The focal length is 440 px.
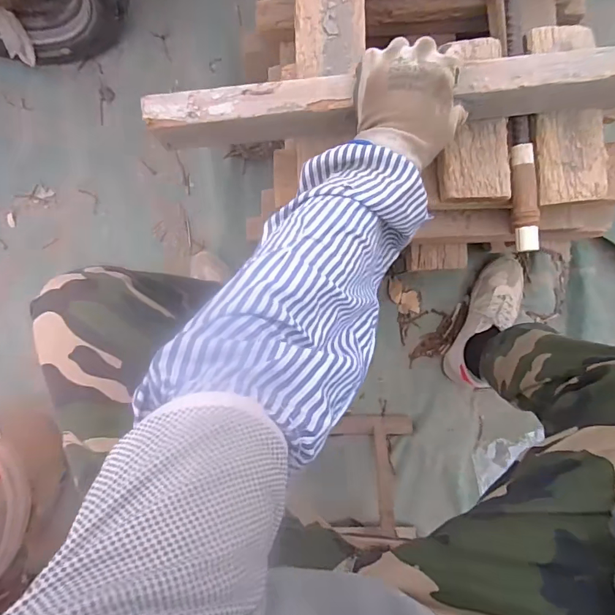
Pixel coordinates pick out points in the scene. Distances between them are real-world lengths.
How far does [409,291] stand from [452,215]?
27.0 centimetres

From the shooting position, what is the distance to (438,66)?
397 millimetres

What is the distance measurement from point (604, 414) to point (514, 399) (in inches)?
8.95

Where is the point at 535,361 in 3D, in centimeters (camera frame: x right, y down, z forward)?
(32.3, 7.3, 63.7)

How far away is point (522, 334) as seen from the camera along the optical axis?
2.296 ft

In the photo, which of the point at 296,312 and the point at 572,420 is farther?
the point at 572,420

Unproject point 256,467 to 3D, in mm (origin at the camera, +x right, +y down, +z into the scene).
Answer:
(-26, 82, 235)

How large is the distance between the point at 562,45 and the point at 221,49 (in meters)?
0.660

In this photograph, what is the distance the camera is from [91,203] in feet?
2.955

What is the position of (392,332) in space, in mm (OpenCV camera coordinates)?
(173, 47, 898)

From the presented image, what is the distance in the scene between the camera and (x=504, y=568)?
0.428 m

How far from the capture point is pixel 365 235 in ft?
1.226

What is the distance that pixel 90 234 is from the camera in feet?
2.960

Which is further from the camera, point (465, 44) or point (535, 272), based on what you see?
point (535, 272)

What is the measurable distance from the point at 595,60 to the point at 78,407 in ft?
2.089

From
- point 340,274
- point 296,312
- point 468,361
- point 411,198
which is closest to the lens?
point 296,312

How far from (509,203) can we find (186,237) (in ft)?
2.052

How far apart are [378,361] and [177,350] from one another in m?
0.675

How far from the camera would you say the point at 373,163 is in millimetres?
390

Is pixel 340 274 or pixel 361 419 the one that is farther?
pixel 361 419

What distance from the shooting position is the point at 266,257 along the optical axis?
313 mm

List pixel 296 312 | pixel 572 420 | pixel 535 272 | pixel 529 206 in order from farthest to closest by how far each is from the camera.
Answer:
pixel 535 272, pixel 529 206, pixel 572 420, pixel 296 312

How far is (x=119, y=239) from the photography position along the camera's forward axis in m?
0.904
